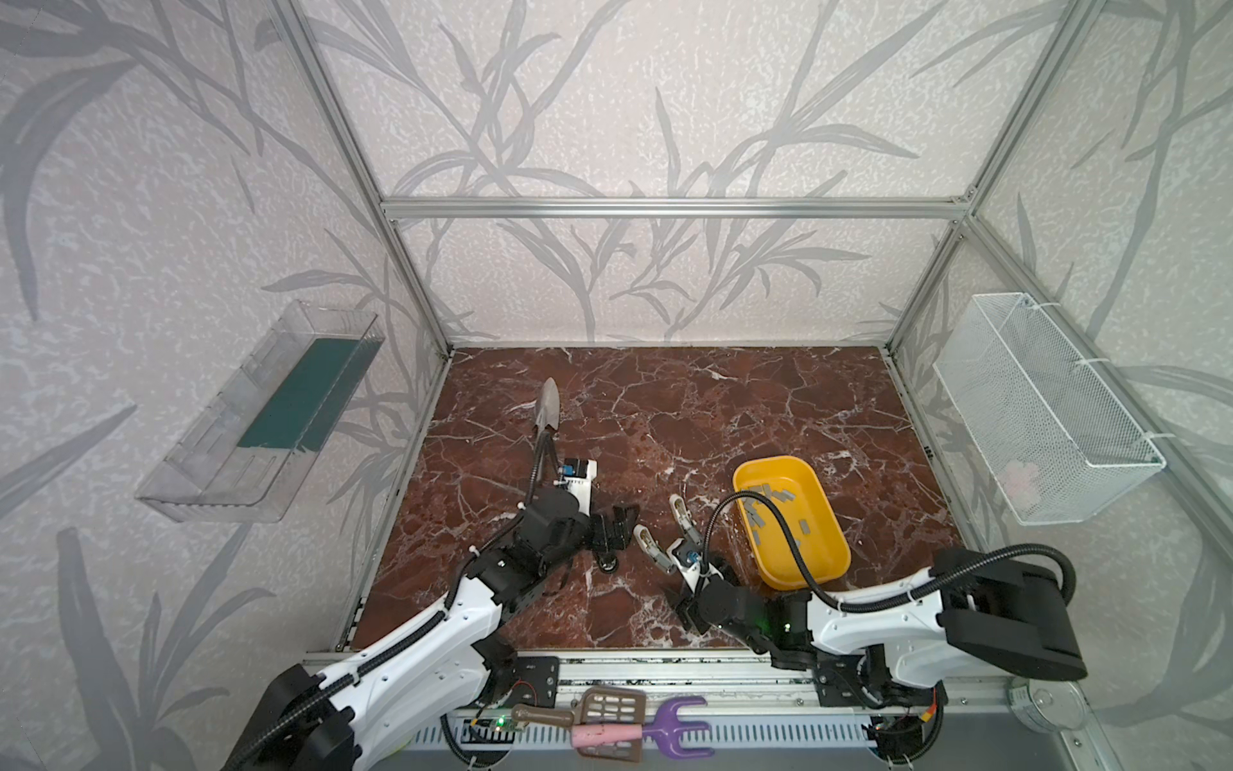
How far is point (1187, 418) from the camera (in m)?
0.61
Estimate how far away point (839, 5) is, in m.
0.73
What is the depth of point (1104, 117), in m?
0.71
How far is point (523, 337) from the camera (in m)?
1.27
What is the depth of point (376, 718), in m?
0.46
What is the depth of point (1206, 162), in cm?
58.5
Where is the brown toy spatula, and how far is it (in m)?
(598, 705), 0.740 m
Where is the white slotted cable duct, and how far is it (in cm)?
(854, 732), 71.9 cm
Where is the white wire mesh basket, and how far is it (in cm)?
(1069, 464), 62.0 cm
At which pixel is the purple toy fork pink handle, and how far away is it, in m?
(667, 728), 0.692 m
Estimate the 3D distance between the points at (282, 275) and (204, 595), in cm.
46.1
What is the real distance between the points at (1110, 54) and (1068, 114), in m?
0.09
